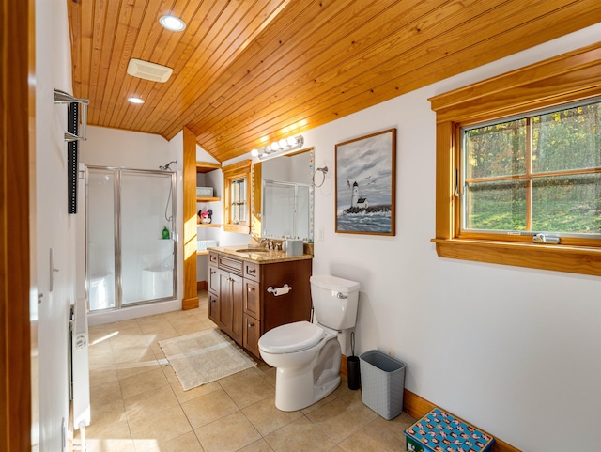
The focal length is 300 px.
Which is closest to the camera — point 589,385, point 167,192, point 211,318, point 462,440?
point 589,385

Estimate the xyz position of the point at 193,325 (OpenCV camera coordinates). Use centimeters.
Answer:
(-125, 116, 353)

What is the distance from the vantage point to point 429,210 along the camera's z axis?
1894 mm

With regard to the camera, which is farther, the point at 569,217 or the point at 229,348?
the point at 229,348

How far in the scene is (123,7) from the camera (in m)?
1.68

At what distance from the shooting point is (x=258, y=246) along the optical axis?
3.48m

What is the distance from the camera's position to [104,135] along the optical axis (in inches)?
159

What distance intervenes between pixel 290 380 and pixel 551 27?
2.36m

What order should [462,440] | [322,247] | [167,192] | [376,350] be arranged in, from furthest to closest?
1. [167,192]
2. [322,247]
3. [376,350]
4. [462,440]

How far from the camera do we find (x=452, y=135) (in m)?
1.78

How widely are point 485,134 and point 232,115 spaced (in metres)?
2.27

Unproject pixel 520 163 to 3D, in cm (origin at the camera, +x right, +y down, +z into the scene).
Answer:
(116, -33, 158)

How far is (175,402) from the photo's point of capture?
6.95 feet

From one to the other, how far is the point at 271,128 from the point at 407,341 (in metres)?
2.29

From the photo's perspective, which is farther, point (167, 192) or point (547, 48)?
point (167, 192)

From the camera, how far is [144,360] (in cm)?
272

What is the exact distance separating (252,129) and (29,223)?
119 inches

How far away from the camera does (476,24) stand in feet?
4.72

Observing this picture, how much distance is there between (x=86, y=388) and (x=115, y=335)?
162 cm

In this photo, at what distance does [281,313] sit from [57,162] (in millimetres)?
1915

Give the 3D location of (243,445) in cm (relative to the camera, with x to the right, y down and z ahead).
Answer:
(-32, 126, 173)

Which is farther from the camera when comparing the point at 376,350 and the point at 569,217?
the point at 376,350

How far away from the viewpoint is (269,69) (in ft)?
7.07
